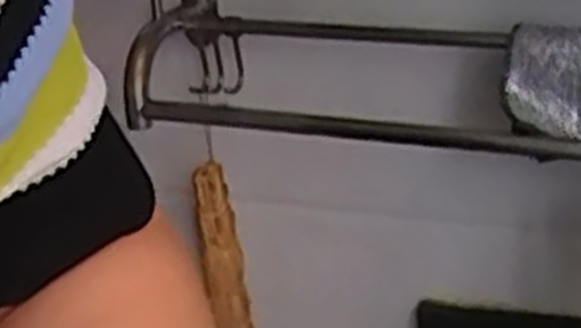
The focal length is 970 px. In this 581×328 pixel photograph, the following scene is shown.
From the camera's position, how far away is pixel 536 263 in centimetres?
75.5

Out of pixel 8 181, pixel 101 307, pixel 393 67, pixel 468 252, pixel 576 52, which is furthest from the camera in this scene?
pixel 468 252

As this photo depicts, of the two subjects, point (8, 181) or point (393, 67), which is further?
point (393, 67)

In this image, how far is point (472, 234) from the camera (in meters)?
0.76

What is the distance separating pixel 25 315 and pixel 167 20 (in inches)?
16.73

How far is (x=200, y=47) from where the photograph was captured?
74.9cm

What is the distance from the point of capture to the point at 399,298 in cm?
79.4

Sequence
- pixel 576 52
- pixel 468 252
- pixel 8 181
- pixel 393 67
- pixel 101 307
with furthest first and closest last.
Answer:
pixel 468 252 > pixel 393 67 > pixel 576 52 > pixel 101 307 > pixel 8 181

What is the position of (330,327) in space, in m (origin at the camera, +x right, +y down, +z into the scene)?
(0.034, 0.134, 0.804)

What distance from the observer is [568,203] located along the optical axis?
28.09 inches

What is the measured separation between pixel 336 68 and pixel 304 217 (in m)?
0.13

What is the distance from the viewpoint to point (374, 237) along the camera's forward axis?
0.77 m

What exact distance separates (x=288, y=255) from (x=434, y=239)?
0.386 ft

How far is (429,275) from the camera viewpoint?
0.78m

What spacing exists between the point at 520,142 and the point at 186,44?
0.28 meters

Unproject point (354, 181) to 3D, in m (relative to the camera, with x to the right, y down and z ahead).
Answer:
(0.049, 0.013, 0.737)

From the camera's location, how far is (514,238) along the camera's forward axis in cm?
75.5

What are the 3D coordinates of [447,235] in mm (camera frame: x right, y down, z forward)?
(125, 57, 764)

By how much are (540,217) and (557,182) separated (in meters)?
0.04

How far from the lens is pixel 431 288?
2.588 feet

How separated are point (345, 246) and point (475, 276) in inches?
4.31

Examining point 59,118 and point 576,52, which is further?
point 576,52

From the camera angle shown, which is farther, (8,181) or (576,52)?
(576,52)
